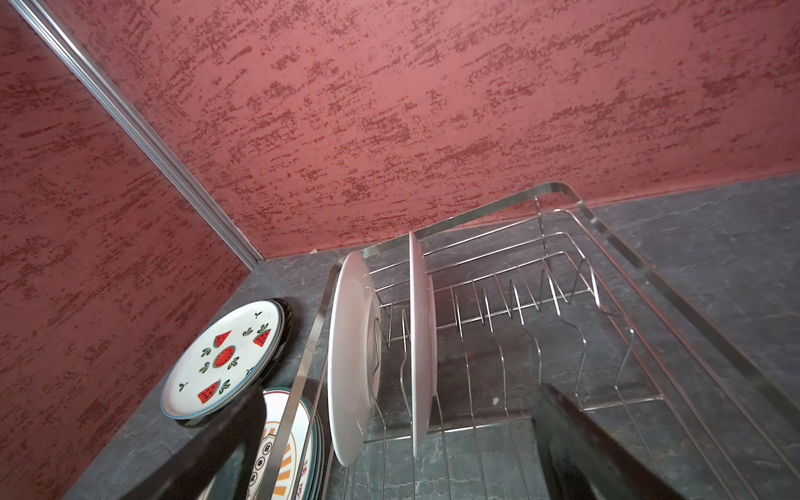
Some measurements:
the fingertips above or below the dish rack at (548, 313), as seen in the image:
below
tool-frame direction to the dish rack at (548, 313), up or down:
down
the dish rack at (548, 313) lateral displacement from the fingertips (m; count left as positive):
-0.183
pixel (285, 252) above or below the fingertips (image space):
above
